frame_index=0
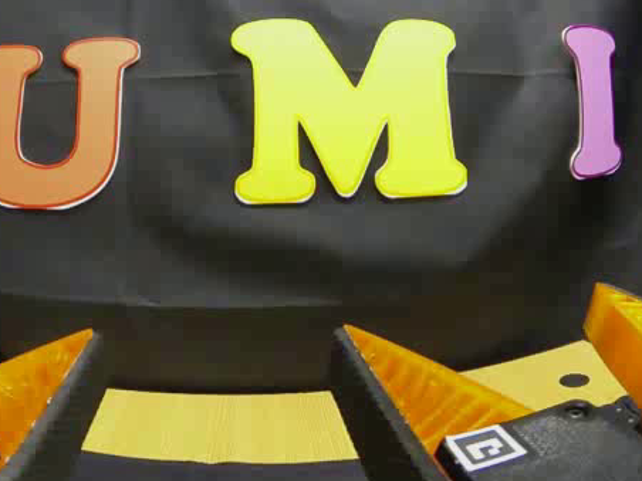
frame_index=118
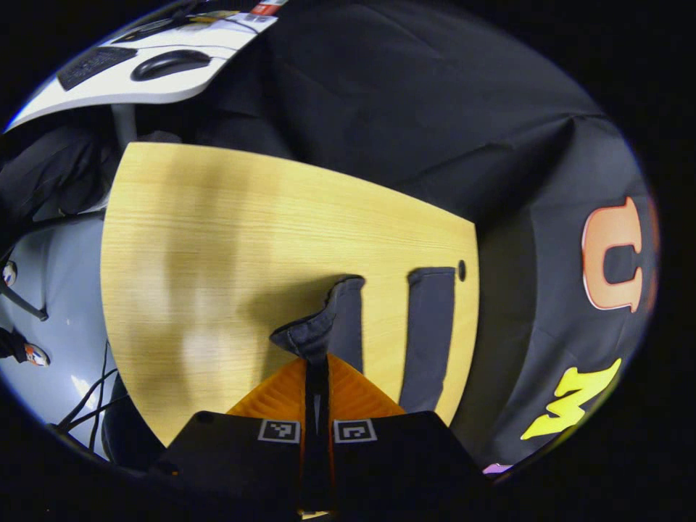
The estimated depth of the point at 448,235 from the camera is four hundred fifty-eight millimetres.
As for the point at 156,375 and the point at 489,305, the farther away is the point at 489,305.
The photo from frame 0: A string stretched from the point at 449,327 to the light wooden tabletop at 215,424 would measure three hundred seventy-three millimetres.
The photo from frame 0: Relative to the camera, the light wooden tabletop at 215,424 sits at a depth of five hundred eighty-six millimetres.
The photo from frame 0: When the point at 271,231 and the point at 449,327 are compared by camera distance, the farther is the point at 449,327.
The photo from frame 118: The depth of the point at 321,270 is two hundred forty-nine millimetres.
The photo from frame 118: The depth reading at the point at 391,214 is three hundred thirty-six millimetres.
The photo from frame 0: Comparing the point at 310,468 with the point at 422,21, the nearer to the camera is the point at 310,468.
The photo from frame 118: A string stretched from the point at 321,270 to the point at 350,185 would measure one hundred thirty-two millimetres.
